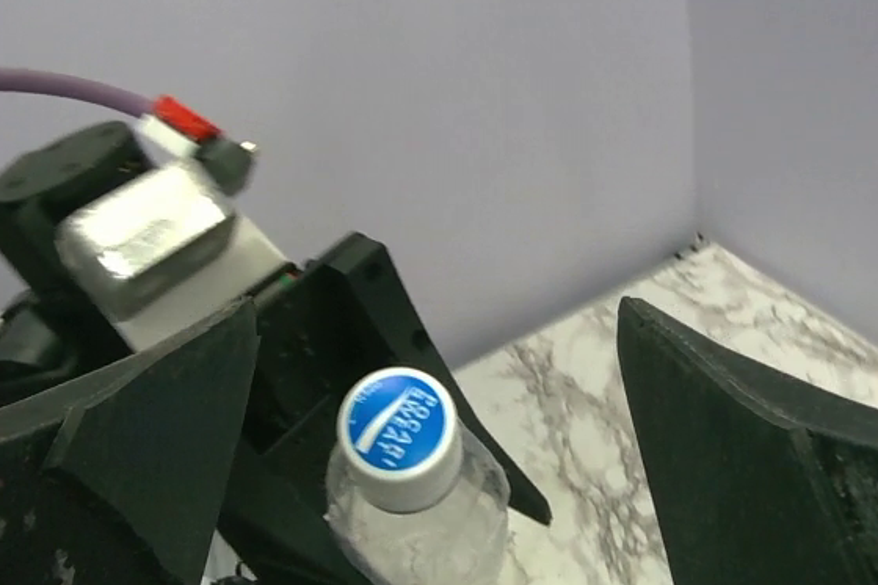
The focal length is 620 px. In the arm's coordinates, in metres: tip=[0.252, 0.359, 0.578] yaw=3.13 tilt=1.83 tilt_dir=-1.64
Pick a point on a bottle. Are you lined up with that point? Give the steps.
Bottle: at (417, 494)
Spot straight below the gripper: (483, 463)
Offset right in the picture ~ -0.013 m
Offset up in the picture ~ -0.024 m
Picture right, in the arm's axes = (cos(yaw), sin(yaw)) = (cos(3.13), sin(3.13)) = (-1.000, 0.012)
Picture up, in the arm's axes = (-sin(yaw), cos(yaw)) = (-0.012, -1.000)
Move = offset right * picture right + offset up * picture up = -0.013 * (-1.000, 0.012) + (-0.024) * (-0.012, -1.000) = (0.013, 0.024) m
Goal = tip + move = (0.252, 0.359) + (0.013, 0.024) = (0.265, 0.383) m
Distance to move = sqrt(0.013**2 + 0.024**2) = 0.027 m
Lined up (within 0.02 m)? 0.027 >= 0.02, so no
